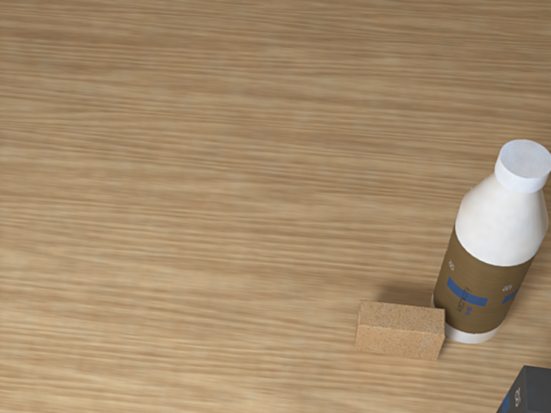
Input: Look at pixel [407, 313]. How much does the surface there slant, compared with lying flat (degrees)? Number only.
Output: 0
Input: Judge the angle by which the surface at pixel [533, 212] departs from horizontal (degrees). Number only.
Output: 68
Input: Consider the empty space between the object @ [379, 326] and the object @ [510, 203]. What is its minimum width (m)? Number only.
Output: 0.005
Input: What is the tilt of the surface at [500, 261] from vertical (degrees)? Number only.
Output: 0
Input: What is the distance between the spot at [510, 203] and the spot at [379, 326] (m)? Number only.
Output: 0.133
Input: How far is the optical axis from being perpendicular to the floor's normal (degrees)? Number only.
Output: 53
